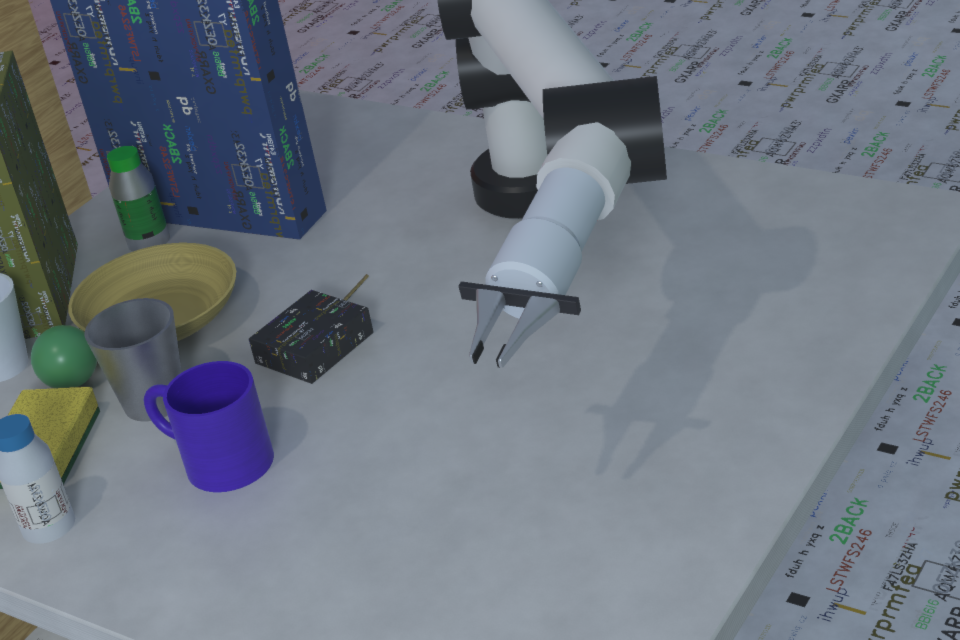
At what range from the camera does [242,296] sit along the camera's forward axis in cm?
153.6

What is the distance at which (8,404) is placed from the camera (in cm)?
144.6

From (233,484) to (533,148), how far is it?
0.462m

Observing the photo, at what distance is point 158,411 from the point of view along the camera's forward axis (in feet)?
4.387

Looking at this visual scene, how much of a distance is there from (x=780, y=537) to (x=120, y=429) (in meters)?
0.566

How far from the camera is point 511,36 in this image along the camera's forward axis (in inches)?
52.86

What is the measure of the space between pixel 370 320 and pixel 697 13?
2375 millimetres

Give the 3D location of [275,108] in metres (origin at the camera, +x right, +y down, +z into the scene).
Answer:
(-0.191, -0.198, 1.537)

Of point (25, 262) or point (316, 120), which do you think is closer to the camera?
point (25, 262)

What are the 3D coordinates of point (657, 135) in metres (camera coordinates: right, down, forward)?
(0.133, -0.138, 1.227)

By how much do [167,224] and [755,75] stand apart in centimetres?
194.8

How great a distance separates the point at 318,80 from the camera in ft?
11.971

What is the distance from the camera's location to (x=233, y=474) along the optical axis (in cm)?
129.2

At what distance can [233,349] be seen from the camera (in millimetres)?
1465

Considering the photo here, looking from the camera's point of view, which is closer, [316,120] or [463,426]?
[463,426]

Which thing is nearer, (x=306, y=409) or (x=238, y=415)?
(x=238, y=415)

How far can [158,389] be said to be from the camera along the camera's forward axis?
131.2cm
